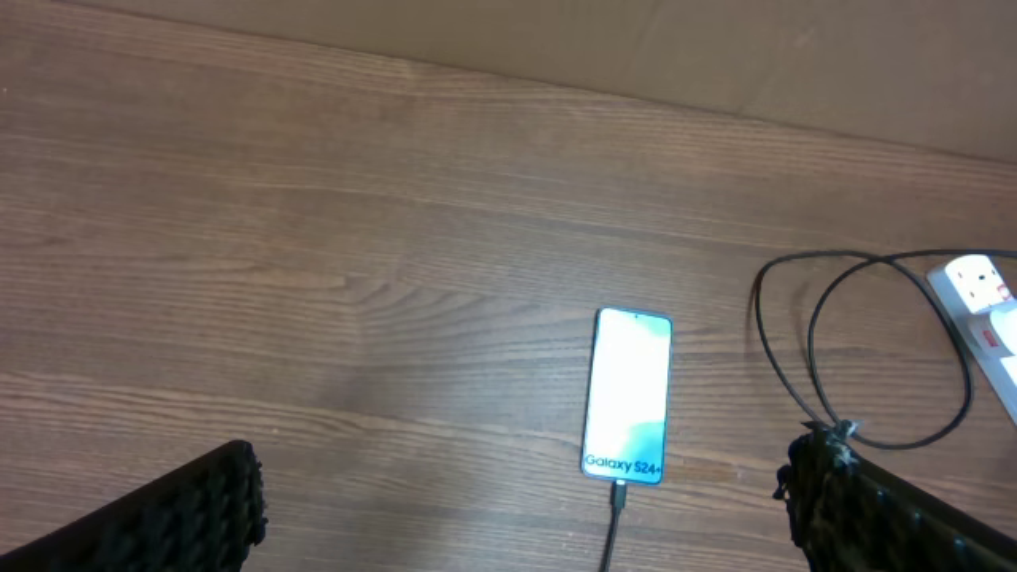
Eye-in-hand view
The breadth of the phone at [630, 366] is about 7.3 cm.
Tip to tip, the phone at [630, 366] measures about 15.7 cm.
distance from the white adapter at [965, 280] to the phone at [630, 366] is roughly 37.2 cm
